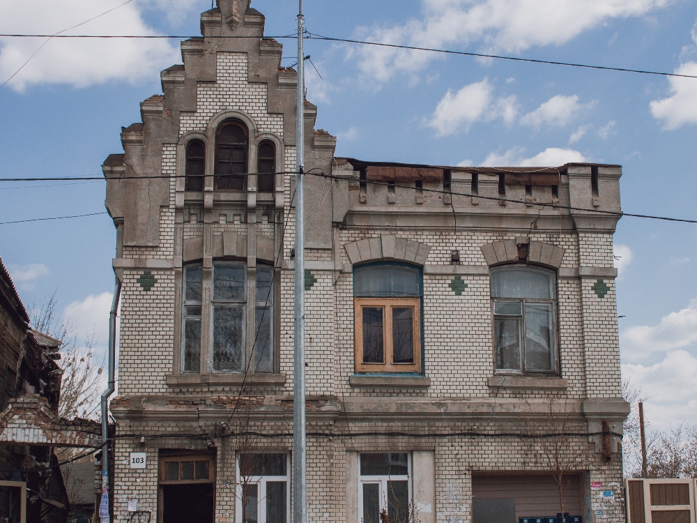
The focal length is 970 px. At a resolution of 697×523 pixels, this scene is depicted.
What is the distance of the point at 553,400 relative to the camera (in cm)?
1805

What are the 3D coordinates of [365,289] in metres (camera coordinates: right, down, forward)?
(0.33, 0.53, 18.57)

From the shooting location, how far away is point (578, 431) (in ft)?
58.9

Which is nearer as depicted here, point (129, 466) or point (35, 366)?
point (129, 466)

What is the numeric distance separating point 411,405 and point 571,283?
4.04 metres

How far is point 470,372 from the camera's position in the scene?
1812 centimetres

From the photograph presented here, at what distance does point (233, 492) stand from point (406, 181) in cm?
660

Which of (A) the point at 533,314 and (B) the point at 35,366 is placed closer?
(A) the point at 533,314

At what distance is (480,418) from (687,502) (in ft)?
14.1

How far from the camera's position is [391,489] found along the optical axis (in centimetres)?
1761

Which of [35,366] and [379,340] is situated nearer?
[379,340]

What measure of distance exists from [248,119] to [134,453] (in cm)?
651

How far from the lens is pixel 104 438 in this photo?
1757 centimetres

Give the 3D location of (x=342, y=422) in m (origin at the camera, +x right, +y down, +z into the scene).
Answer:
(-0.10, 2.92, 17.57)

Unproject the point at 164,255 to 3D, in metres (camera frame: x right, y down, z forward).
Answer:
(-3.36, -0.11, 17.97)

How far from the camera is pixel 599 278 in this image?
18705mm

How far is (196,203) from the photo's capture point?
60.0ft

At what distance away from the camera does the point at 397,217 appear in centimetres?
1859

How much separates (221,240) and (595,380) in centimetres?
752

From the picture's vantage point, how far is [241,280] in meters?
18.3

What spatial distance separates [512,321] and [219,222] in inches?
232
